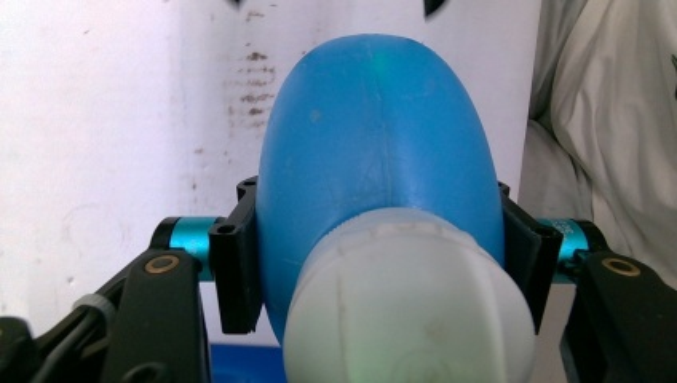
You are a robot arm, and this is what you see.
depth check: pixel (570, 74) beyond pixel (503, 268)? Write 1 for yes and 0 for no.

1

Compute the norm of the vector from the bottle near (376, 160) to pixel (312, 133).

About 17 mm

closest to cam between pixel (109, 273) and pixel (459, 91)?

Pixel (459, 91)

